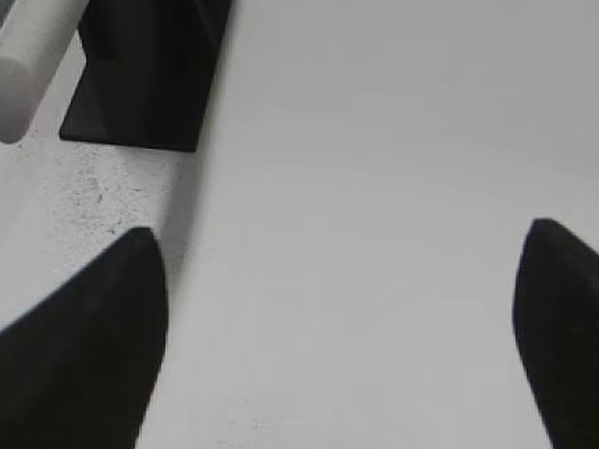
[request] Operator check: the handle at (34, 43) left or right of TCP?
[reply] The handle at (34, 43)? left.
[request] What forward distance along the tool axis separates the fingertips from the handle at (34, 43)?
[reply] About 14.0 centimetres, forward only.
